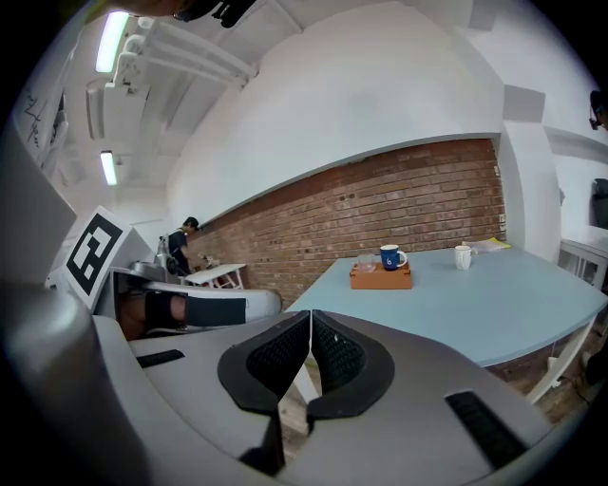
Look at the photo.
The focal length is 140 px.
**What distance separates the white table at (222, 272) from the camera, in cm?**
Maybe 145.0 cm.

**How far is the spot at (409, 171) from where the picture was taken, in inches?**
It's 28.7 in away.

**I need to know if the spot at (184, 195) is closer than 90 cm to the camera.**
nope

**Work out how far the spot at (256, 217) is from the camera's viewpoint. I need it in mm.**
Looks like 1418 mm.

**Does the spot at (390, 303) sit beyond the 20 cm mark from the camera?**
yep

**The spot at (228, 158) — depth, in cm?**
Approximately 128.2 cm.

